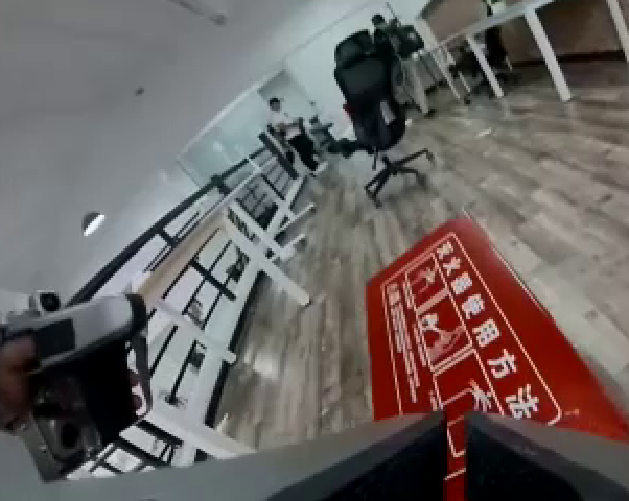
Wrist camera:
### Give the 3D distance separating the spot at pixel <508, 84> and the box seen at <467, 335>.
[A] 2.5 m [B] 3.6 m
[B]

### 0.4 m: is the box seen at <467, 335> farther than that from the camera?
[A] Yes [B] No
[B]

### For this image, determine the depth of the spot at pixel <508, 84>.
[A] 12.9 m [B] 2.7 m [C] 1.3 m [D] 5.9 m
[B]

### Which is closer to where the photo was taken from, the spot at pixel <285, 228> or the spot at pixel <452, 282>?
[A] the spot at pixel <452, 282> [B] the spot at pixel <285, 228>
[A]

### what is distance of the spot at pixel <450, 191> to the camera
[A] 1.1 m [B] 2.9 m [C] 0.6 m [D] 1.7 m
[D]

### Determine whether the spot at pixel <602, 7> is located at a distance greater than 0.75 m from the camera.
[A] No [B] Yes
[B]

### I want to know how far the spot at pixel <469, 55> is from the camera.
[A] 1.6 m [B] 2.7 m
[B]

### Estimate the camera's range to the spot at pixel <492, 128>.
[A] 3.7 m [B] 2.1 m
[B]

